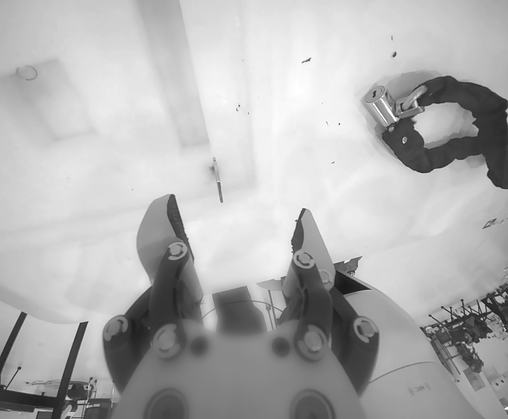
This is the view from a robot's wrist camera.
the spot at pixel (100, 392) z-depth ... 327 centimeters
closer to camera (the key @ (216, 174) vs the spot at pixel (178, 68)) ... The spot at pixel (178, 68)
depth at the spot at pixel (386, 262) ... 176 centimeters
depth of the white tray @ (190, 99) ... 14 centimeters
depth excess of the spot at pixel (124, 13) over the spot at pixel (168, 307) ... 3 centimeters
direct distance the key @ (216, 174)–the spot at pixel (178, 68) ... 9 centimeters
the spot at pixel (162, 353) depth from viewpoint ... 5 centimeters
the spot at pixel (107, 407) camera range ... 306 centimeters
